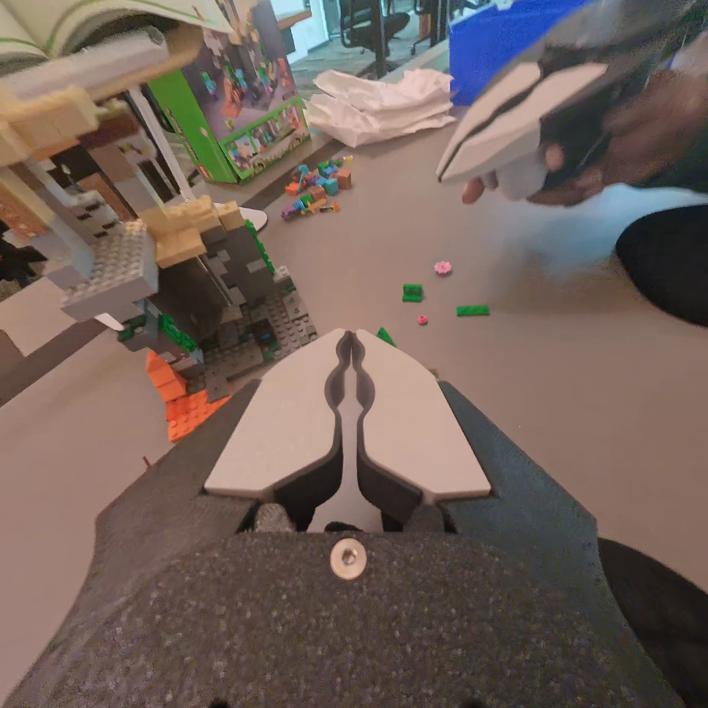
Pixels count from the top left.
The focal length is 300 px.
- the tall lego build at x=229, y=268 camera depth: 26 centimetres
- direct distance the tall lego build at x=229, y=268–the surface at x=224, y=500: 24 centimetres
- lens-to-surface at x=391, y=621 distance: 4 centimetres
- larger camera distance the surface at x=224, y=500 or the surface at x=578, y=86: the surface at x=578, y=86
- the surface at x=446, y=504 camera range: 6 centimetres
- which nearer the surface at x=108, y=221 or the surface at x=488, y=530: the surface at x=488, y=530
- distance from camera to the surface at x=235, y=467: 7 centimetres
